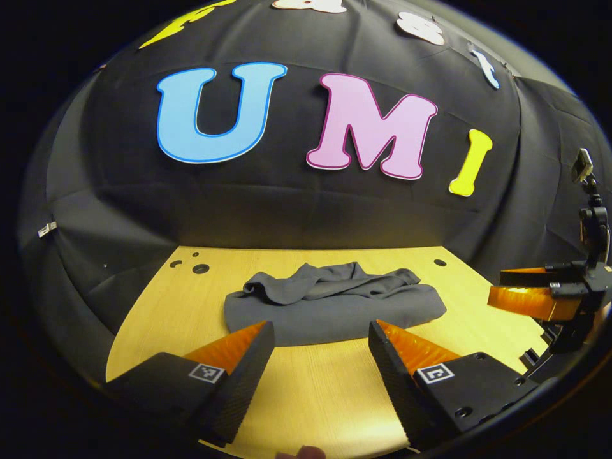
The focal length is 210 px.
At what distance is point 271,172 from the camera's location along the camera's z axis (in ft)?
1.675

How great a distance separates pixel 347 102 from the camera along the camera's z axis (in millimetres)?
412

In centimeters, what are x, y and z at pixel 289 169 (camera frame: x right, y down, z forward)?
(-4.4, -17.7, 51.2)

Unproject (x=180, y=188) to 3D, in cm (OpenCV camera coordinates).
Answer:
(-35.5, -13.3, 48.9)

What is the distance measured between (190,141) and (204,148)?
48 millimetres

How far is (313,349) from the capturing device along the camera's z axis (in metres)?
0.342

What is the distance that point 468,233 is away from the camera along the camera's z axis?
740 mm

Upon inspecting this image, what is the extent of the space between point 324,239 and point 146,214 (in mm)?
606

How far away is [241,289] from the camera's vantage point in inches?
19.06

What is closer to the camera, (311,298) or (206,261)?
(311,298)

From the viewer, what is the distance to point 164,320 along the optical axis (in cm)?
32.9

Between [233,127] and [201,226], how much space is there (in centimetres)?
35.4

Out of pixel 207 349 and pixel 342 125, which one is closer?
pixel 207 349

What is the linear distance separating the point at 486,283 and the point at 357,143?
0.765m

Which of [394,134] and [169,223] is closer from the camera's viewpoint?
[394,134]

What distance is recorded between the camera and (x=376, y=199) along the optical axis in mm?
592

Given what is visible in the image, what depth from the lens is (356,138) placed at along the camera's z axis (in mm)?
469
